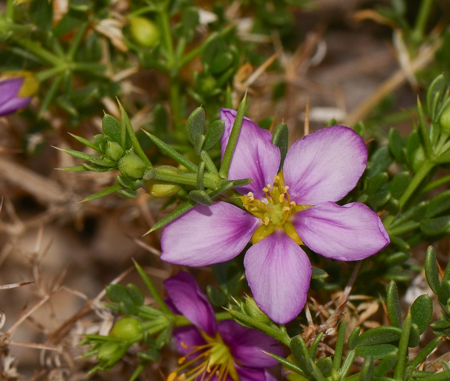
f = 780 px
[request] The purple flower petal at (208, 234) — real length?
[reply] Approximately 0.010 m.
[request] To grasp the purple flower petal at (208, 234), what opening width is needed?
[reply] 0.006 m wide.
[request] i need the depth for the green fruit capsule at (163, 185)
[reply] Approximately 0.079 m.
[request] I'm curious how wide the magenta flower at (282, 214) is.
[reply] Close to 0.023 m.
